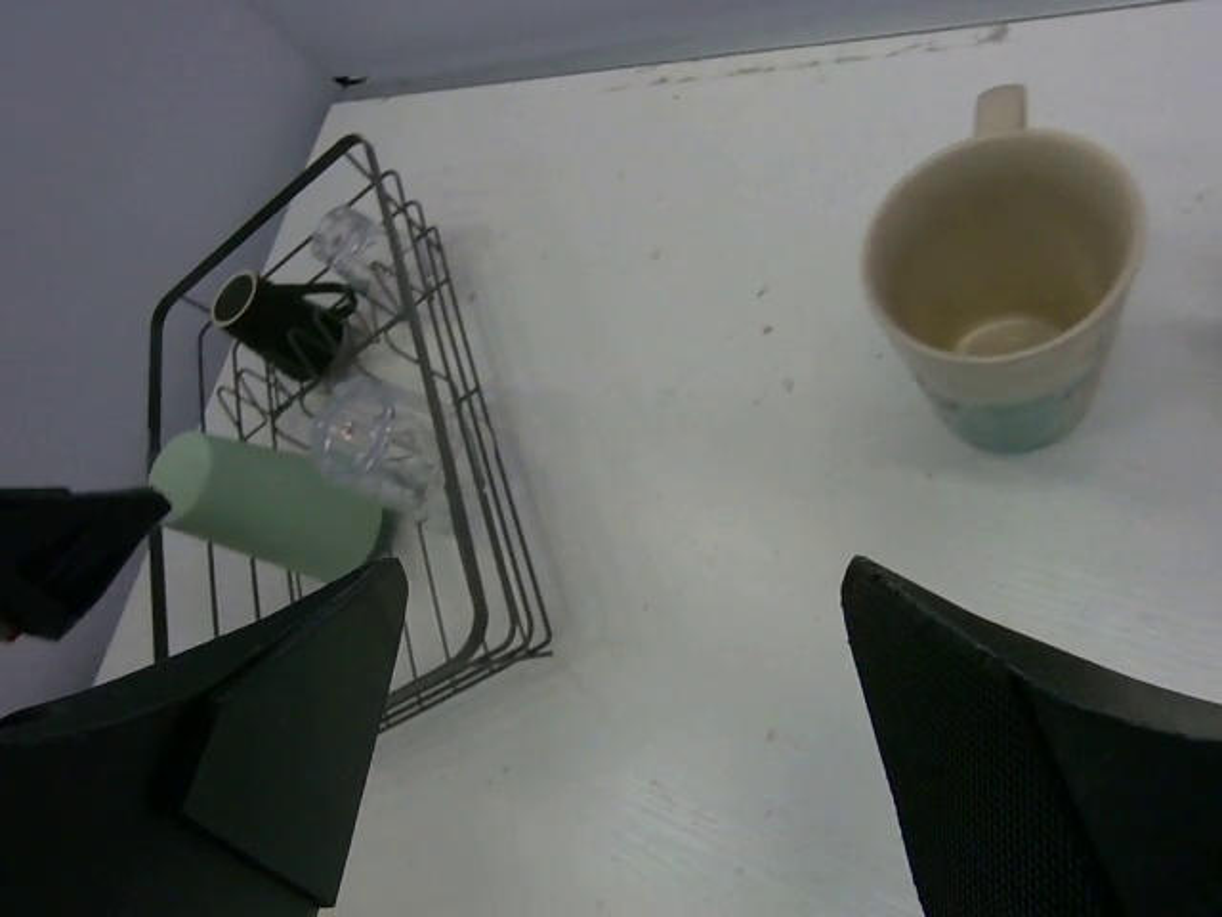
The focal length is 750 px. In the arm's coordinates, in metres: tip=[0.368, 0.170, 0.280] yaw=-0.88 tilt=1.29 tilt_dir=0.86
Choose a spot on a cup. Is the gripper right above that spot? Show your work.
Cup: at (1003, 249)
Where the gripper would land: (898, 676)
Error right in the picture ≈ 0.081 m
Error up in the picture ≈ 0.161 m
Picture right, in the arm's axes = (cos(yaw), sin(yaw)) = (cos(-0.88), sin(-0.88)) = (0.637, -0.771)
Picture up, in the arm's axes = (-sin(yaw), cos(yaw)) = (0.771, 0.637)
Move = error right * picture right + error up * picture up = 0.081 * (0.637, -0.771) + 0.161 * (0.771, 0.637) = (0.176, 0.040) m
Goal = tip + move = (0.368, 0.170) + (0.176, 0.040) = (0.544, 0.210) m
Distance to move = sqrt(0.176^2 + 0.040^2) = 0.180 m
Lined up (within 0.02 m)? 0.180 >= 0.02, so no
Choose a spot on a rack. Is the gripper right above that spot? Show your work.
Rack: at (478, 616)
Where the gripper would land: (898, 676)
Error right in the picture ≈ -0.177 m
Error up in the picture ≈ 0.029 m
Picture right, in the arm's axes = (cos(yaw), sin(yaw)) = (cos(-0.88), sin(-0.88)) = (0.637, -0.771)
Picture up, in the arm's axes = (-sin(yaw), cos(yaw)) = (0.771, 0.637)
Move = error right * picture right + error up * picture up = -0.177 * (0.637, -0.771) + 0.029 * (0.771, 0.637) = (-0.090, 0.155) m
Goal = tip + move = (0.368, 0.170) + (-0.090, 0.155) = (0.278, 0.325) m
Distance to move = sqrt((-0.090)^2 + 0.155^2) = 0.179 m
Lined up (within 0.02 m)? 0.179 >= 0.02, so no
